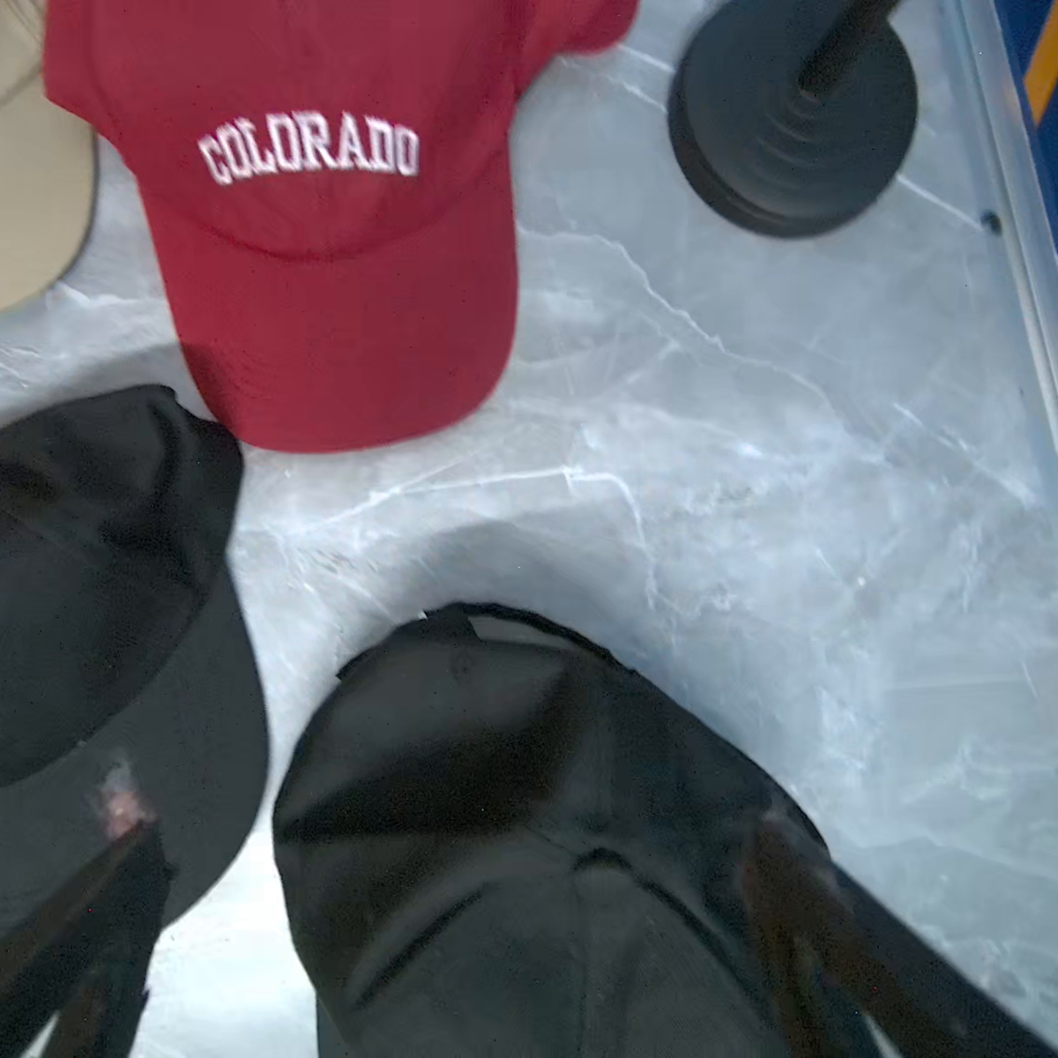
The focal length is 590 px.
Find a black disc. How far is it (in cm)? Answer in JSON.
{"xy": [789, 160], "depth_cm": 27.4}
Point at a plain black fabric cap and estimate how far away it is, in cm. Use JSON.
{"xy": [513, 809], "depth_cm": 17.1}
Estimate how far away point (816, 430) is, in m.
0.284
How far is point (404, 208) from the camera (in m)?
0.244
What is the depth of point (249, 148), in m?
0.217
